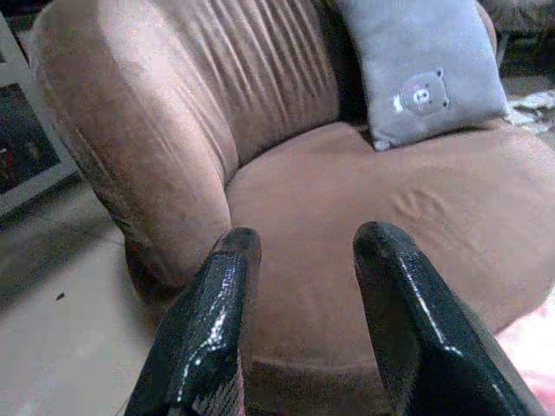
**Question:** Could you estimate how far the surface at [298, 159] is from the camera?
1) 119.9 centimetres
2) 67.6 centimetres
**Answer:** 2

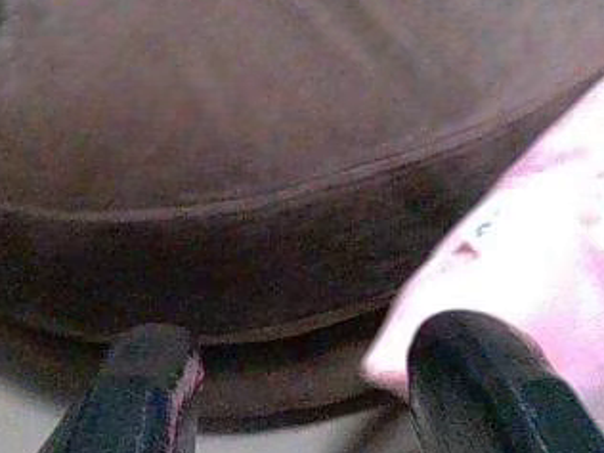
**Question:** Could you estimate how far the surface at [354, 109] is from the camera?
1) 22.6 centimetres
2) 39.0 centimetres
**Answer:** 2

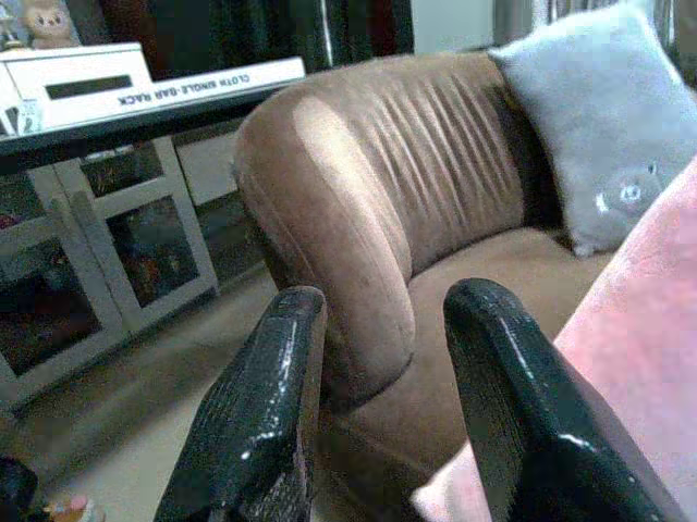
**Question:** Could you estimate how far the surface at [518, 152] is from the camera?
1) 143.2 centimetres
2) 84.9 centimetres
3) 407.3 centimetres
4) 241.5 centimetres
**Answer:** 2

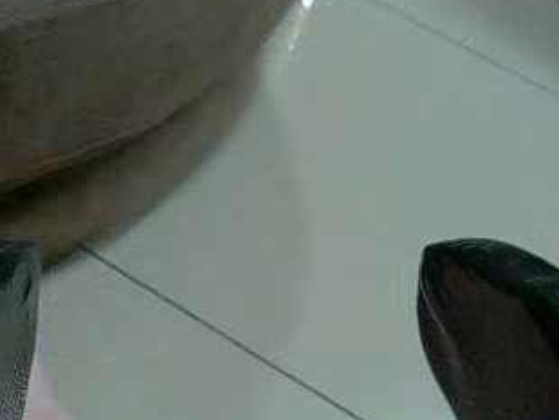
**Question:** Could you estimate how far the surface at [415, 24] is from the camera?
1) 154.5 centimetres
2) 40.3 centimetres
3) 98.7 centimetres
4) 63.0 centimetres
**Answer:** 3

